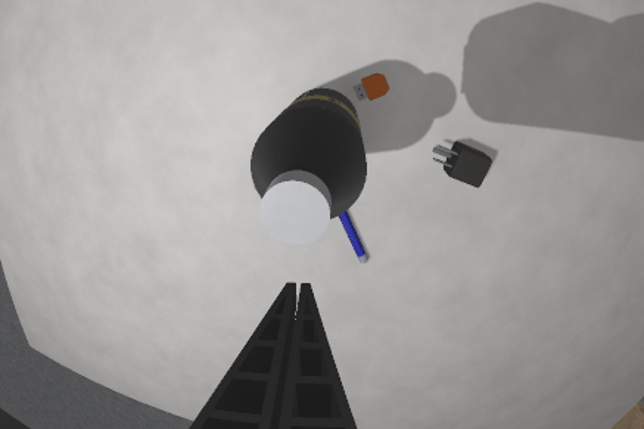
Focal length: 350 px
In this image, the depth of the charger at (464, 162) is roughly 30 centimetres.
The fingertips would come level with the bottle at (314, 152) after a forward move of 7 centimetres.
The gap from the gripper tips to the plug at (372, 87) is around 23 centimetres.
